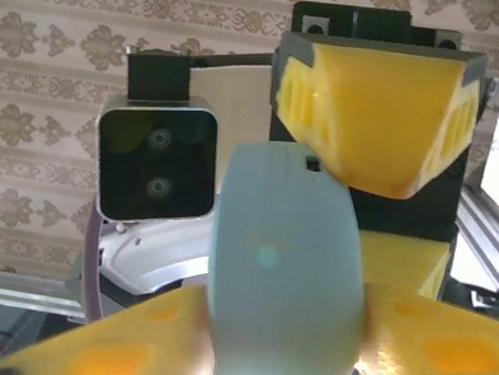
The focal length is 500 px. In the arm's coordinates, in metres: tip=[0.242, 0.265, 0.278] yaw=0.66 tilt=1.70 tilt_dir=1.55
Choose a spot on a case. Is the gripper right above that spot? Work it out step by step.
Case: pixel (282, 259)
Where the gripper would land: right of the image
Error right in the image: about 0.008 m (as if seen from straight overhead; perspective puts the point's pixel left of the landing spot)
Error up in the image: about -0.010 m
Image right, in the arm's axes = (cos(yaw), sin(yaw)) = (cos(0.66), sin(0.66)) = (0.790, 0.613)
Image up, in the arm's axes = (-sin(yaw), cos(yaw)) = (-0.613, 0.790)
Move = error right * image right + error up * image up = 0.008 * (0.790, 0.613) + (-0.010) * (-0.613, 0.790) = (0.012, -0.003) m
Target = tip + move = (0.242, 0.265) + (0.012, -0.003) = (0.254, 0.262) m
Length of the move = sqrt(0.012^2 + (-0.003)^2) = 0.012 m
Lined up (within 0.02 m)? 0.012 < 0.02, so yes
